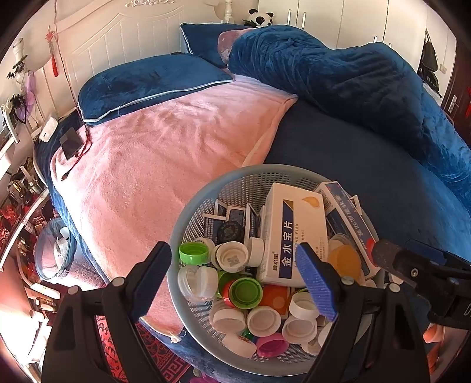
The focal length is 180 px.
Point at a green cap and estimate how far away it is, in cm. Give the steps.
Pixel: (193, 254)
Edges: (179, 253), (210, 253)
Apparent size = 210 - 179 = 31 px
Physical size: about 3.0 cm
Depth = focal length * physical size / apparent size = 180 * 3.0 / 31 = 17.4 cm
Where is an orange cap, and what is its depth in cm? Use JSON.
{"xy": [344, 262], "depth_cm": 13.4}
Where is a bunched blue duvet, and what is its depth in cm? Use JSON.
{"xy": [338, 77], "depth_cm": 48.2}
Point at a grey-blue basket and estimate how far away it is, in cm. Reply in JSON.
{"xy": [188, 212], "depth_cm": 20.1}
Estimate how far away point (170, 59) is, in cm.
64.1
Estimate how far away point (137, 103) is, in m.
0.477
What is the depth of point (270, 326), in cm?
13.0
